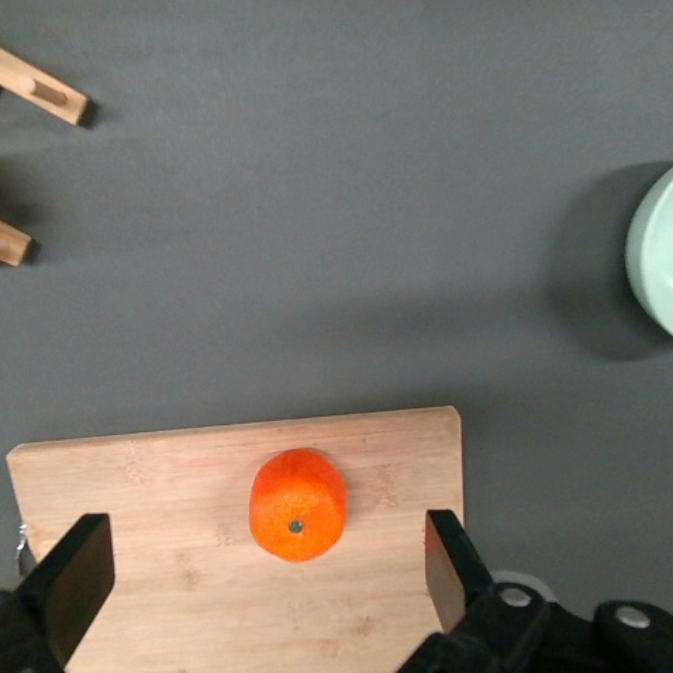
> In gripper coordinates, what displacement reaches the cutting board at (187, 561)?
8.1 centimeters left; 13.0 centimeters down; 24.5 centimeters forward
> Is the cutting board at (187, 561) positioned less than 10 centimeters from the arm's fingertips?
nope
